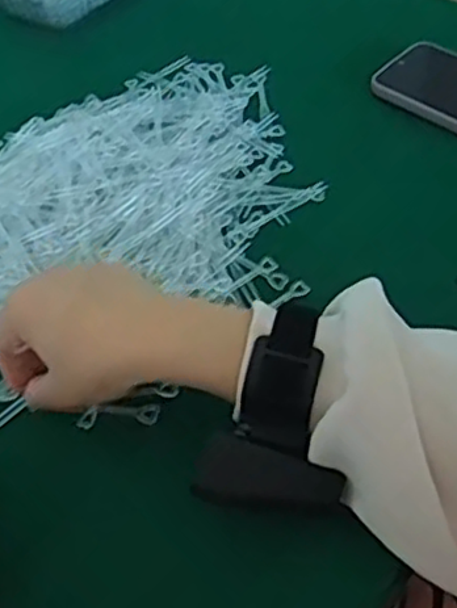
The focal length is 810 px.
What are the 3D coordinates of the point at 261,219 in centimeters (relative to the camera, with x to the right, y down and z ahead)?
(2.4, -5.9, 56.6)

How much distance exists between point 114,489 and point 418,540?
197mm

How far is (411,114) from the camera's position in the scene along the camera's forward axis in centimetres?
61.8

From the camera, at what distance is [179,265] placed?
0.530 m

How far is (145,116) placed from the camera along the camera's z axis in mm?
632

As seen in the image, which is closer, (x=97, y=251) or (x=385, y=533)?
(x=385, y=533)

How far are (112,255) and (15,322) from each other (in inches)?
4.80

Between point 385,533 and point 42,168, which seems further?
point 42,168

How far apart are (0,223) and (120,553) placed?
232 millimetres

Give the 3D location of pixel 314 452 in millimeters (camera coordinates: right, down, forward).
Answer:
(43, 73, 399)

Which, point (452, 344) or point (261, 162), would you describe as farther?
point (261, 162)

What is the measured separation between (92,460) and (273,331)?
6.47 inches

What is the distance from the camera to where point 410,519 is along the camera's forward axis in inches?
15.24

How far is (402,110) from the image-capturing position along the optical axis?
2.040 feet

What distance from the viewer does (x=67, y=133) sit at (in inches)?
24.28

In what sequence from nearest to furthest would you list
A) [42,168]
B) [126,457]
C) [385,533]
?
[385,533], [126,457], [42,168]

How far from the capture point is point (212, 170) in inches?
23.08

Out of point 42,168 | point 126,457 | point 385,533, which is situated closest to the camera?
point 385,533

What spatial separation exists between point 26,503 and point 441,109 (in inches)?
15.69

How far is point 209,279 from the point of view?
0.519 meters

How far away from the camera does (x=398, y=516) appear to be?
0.389 meters

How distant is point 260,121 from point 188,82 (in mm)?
81

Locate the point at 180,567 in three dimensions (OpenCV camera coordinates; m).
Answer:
(-0.028, 0.161, 0.508)
